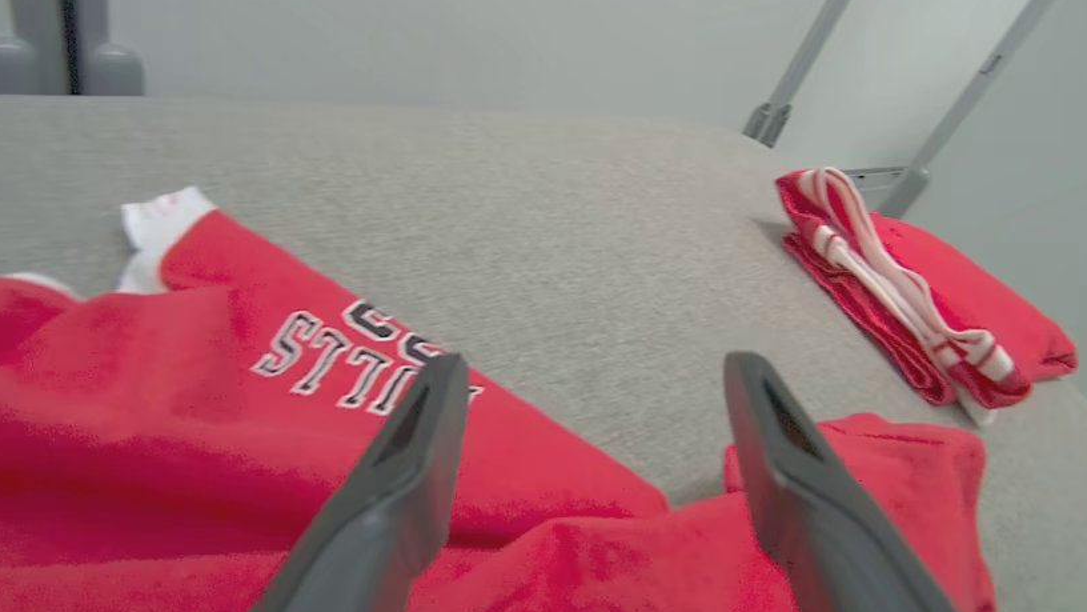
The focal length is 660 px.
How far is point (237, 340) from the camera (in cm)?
16.5
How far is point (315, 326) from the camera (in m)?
0.181
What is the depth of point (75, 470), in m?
0.110
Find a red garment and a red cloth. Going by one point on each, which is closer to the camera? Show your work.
Red garment: at (56, 464), depth ≈ 10.9 cm
Red cloth: at (974, 300), depth ≈ 39.1 cm
Compare the depths: 10.9 < 39.1
Closer: red garment
